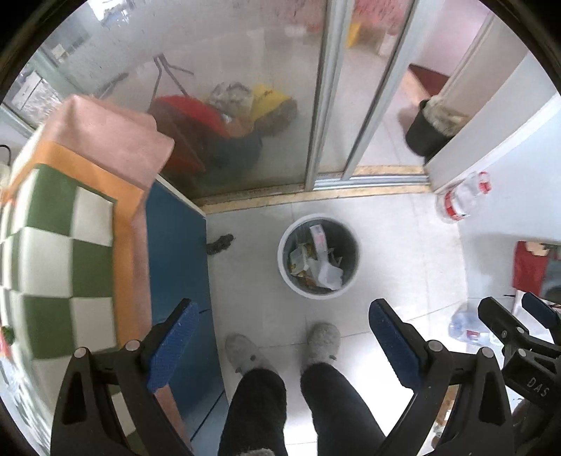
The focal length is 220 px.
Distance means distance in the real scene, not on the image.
- the spot at [365, 238] to the spot at [146, 143] straight line: 86 cm.
- which nearer the spot at [241, 278] vs the spot at [400, 120]: The spot at [241, 278].
- the spot at [417, 216] depth (from camera): 90 cm.
